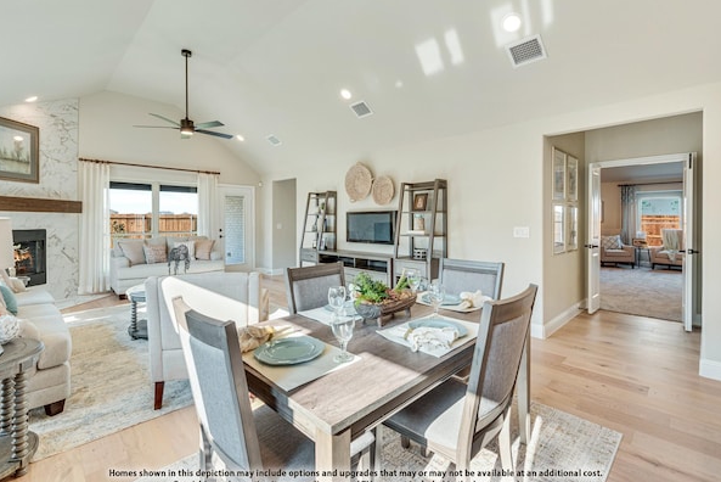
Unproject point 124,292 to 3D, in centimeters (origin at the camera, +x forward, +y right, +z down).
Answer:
(551, -374, 82)

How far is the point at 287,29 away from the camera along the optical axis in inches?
142

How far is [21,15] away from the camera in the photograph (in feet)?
8.33

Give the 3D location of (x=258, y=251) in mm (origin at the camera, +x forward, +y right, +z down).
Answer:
(8241, -2415, 241)

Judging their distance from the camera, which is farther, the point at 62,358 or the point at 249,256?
the point at 249,256

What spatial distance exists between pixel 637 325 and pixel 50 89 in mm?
8102

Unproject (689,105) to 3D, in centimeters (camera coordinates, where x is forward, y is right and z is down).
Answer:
(290, 272, -112)

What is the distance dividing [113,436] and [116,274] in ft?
14.2

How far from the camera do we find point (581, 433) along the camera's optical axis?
83.5 inches

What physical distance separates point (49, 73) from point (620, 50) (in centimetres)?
583

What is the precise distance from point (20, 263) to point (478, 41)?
6.35 meters

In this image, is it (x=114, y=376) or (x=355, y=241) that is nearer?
(x=114, y=376)

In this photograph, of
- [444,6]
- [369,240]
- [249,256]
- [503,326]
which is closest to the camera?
[503,326]

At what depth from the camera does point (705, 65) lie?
2.68 m

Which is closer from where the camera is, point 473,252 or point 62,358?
point 62,358

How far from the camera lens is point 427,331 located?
5.23 feet

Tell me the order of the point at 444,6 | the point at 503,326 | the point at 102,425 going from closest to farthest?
the point at 503,326 → the point at 102,425 → the point at 444,6

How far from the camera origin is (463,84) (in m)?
3.58

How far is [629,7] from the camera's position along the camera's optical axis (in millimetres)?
2453

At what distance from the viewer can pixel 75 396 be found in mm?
2536

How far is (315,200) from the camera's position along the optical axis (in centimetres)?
664

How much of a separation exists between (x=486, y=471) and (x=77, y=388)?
2.91m

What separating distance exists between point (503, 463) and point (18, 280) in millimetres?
4778
